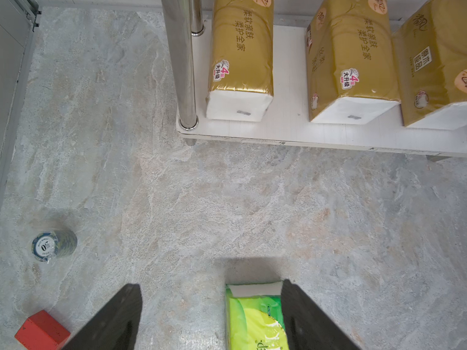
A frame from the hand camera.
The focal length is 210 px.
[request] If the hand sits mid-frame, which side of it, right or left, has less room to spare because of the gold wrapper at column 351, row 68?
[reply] Right.
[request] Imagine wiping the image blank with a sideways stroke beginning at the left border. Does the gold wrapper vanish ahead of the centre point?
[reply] No.
